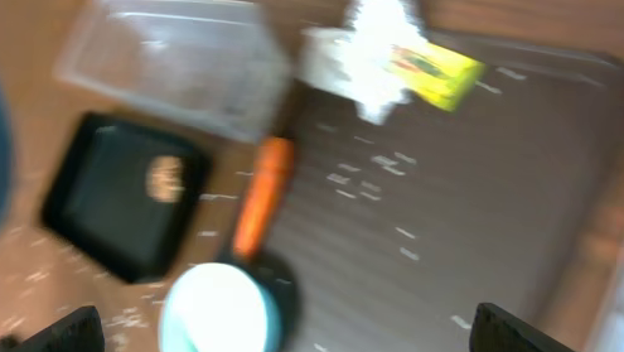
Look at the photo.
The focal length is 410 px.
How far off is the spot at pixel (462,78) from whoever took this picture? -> Approx. 15.3 inches
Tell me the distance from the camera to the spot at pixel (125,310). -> Approx. 19.3 inches
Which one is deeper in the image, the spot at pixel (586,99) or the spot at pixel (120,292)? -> The spot at pixel (120,292)
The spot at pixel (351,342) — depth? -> Approx. 14.1 inches
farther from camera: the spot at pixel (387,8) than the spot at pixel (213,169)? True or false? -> False
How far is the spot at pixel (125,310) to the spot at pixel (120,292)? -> Approx. 1.1 inches
